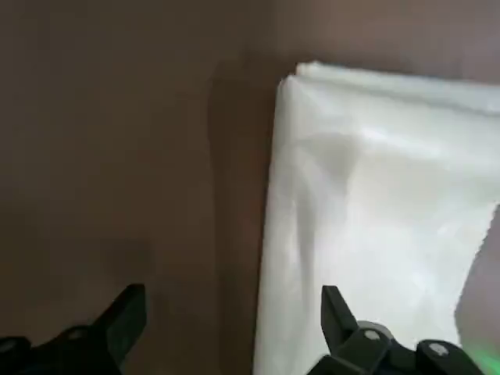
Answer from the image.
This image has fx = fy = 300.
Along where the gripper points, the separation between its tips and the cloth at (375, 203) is 1.6 in.
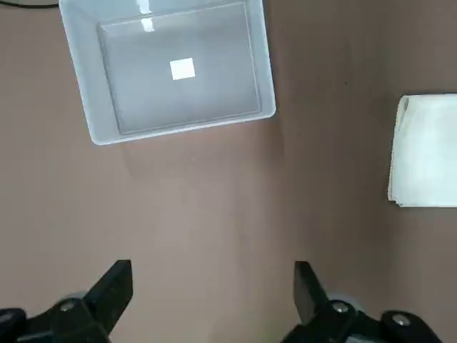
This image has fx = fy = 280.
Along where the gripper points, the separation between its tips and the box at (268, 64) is 12.9 in.
